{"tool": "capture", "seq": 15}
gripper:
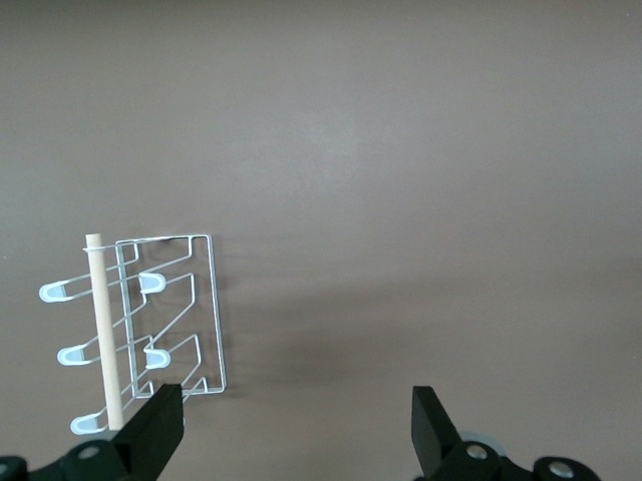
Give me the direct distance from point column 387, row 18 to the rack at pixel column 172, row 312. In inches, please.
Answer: roughly 19.2 in
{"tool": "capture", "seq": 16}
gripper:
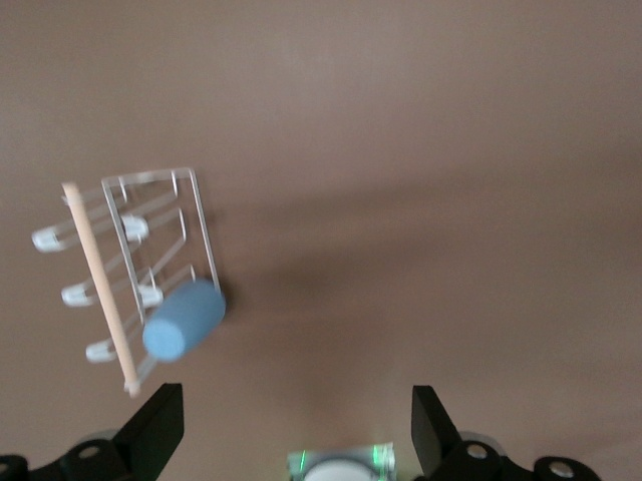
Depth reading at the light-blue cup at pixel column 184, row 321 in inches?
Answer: roughly 18.7 in
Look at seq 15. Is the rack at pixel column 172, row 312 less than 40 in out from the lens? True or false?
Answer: true
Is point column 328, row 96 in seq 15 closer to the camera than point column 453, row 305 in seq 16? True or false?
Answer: true
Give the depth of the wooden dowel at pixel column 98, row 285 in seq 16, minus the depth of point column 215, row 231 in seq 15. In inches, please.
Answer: -5.0 in
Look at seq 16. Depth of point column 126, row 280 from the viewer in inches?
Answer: roughly 22.7 in
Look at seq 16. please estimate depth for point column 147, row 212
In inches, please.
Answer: roughly 21.6 in
